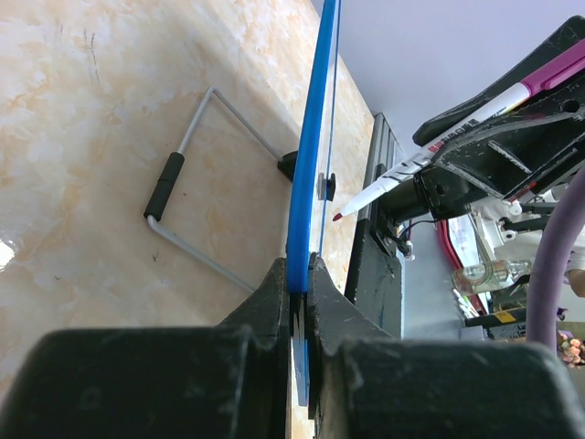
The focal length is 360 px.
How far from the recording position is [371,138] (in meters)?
0.721

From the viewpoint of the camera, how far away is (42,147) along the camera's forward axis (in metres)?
0.178

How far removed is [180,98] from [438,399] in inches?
11.30

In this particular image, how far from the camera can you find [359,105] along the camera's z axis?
2.296 ft

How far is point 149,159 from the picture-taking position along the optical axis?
0.760 feet

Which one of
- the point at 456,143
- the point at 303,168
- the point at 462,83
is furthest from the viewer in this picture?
the point at 462,83

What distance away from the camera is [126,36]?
0.815ft

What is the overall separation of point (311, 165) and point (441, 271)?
0.791m

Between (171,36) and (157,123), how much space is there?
93 millimetres

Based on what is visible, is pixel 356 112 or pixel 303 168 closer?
pixel 303 168

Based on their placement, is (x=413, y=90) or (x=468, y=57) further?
(x=413, y=90)

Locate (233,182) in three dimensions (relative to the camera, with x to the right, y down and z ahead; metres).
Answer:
(-0.053, -0.031, 0.297)

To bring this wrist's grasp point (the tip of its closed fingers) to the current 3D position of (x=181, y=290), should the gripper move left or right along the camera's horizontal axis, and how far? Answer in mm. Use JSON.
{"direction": "left", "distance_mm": 73}

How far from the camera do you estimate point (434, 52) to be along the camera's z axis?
2.312ft

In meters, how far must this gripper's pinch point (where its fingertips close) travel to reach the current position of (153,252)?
0.108

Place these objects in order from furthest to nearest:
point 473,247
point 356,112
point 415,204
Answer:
point 473,247
point 356,112
point 415,204

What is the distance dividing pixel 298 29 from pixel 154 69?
14.11 inches

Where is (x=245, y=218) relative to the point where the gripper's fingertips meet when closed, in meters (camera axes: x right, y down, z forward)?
(-0.044, -0.021, 0.146)

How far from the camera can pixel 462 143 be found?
0.190m

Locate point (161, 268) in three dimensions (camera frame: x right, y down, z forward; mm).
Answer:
(-81, 29, 213)

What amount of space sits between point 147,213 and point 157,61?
0.127m

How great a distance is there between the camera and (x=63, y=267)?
0.554 feet

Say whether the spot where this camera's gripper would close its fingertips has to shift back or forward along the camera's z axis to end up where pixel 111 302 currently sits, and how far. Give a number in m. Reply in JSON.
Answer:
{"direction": "forward", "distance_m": 0.033}

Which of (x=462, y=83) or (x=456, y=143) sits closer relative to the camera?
(x=456, y=143)

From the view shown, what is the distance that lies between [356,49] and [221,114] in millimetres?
526

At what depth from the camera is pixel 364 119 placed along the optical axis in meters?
0.697

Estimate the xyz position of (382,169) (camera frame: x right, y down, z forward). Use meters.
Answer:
(0.153, -0.090, 0.640)
